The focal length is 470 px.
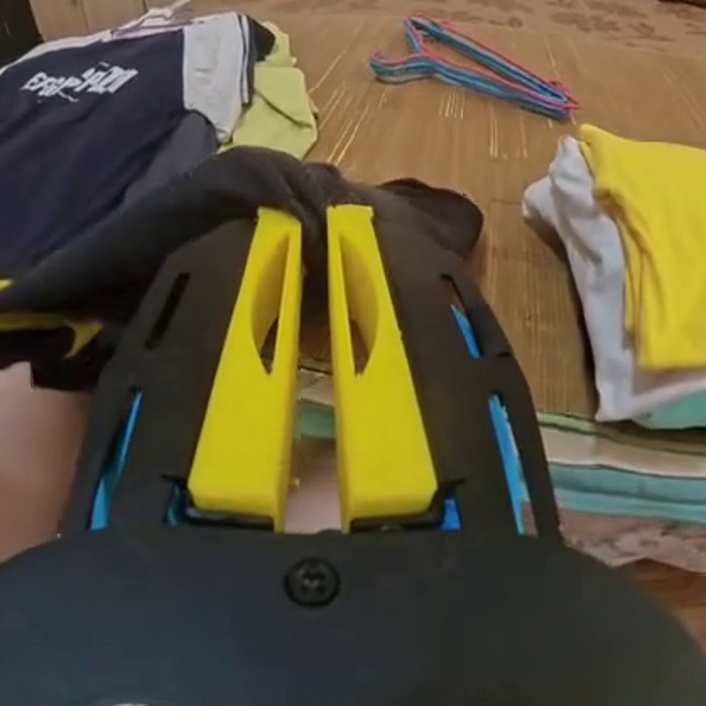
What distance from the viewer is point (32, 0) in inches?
58.35

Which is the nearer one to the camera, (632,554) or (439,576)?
(439,576)

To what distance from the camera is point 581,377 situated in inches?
15.04

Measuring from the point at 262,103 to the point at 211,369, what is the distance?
63.1cm

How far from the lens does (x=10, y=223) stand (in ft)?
1.49

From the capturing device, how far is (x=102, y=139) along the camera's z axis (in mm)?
510

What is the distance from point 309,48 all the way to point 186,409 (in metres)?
0.98

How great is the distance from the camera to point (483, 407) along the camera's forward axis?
0.08 meters

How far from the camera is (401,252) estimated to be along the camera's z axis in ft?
0.33

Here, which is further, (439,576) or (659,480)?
(659,480)

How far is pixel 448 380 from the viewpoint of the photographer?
0.08 m

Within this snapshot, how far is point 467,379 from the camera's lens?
8.1 cm

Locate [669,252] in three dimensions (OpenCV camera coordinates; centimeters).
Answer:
(21.2, -5.2, 27.4)

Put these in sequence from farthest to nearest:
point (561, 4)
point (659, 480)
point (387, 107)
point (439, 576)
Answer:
point (561, 4)
point (387, 107)
point (659, 480)
point (439, 576)

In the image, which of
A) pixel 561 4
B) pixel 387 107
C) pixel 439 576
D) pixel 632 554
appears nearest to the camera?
pixel 439 576

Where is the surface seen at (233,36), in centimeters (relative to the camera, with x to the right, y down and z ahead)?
(-18.2, -47.8, 59.6)

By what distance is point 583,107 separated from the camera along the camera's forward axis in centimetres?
65.9

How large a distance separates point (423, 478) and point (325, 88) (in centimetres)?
77.4

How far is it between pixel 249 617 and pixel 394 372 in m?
0.04

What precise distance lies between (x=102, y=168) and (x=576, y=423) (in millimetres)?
571

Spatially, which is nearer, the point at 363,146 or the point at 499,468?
the point at 499,468

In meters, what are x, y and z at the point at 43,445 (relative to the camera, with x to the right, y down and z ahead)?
(-0.259, 0.095, 0.358)

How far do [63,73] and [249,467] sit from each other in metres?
0.90
